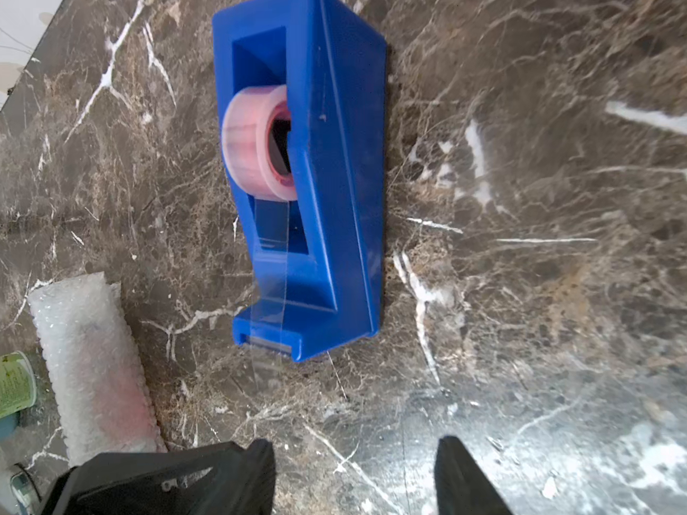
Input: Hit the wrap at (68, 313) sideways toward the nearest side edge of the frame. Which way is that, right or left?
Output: left
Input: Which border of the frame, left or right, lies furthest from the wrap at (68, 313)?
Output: right
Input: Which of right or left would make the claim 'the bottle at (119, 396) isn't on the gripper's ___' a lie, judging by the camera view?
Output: left
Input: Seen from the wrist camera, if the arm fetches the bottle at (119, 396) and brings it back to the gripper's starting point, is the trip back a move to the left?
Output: no
